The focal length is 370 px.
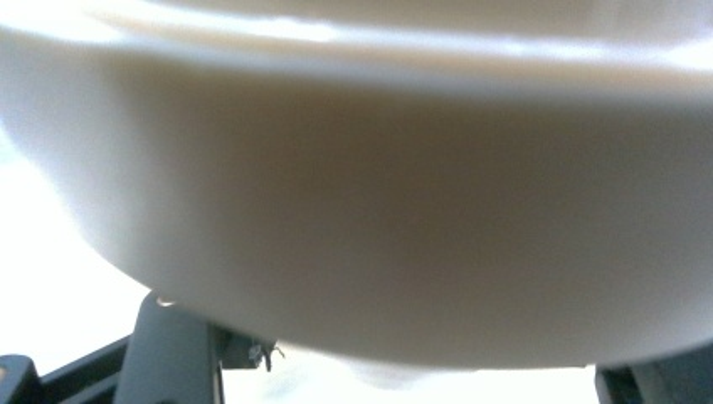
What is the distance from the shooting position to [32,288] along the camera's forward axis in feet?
0.810

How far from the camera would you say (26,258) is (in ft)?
0.885

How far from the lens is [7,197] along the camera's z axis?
332mm

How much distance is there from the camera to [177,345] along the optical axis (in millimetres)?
66

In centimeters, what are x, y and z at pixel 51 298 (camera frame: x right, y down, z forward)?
(-20.3, 6.4, 24.0)

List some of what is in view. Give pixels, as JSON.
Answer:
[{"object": "lowest white cup", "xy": [370, 228]}]

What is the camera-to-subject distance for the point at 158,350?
0.065m

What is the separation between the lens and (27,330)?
8.67 inches

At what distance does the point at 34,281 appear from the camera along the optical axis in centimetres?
25.2

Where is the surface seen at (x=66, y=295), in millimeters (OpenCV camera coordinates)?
(-194, 62, 242)

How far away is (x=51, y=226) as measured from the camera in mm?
301

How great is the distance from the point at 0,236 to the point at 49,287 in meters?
0.090
